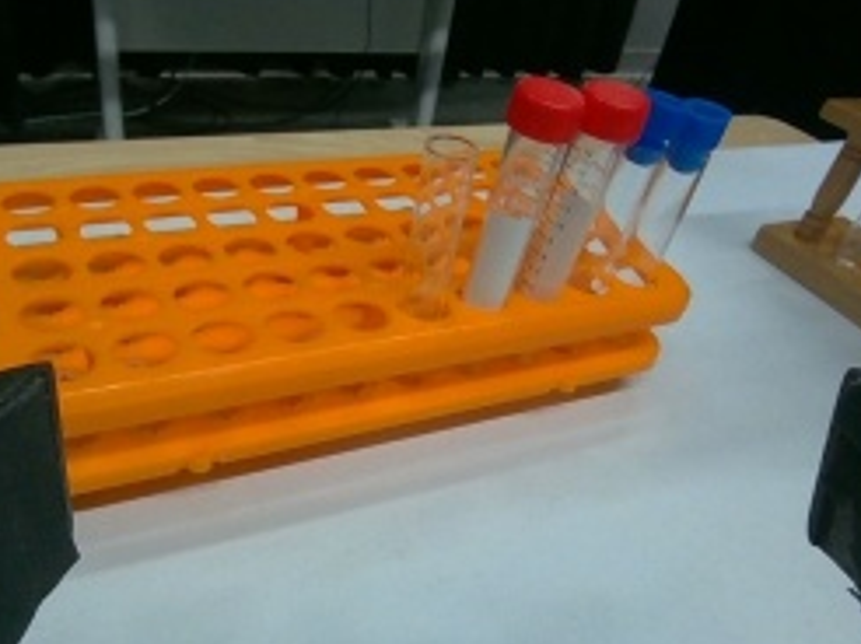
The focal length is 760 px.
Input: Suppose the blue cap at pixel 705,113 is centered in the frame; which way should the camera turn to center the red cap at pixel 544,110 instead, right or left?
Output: Left
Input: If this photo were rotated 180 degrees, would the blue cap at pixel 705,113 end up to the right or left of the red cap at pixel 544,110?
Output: Left
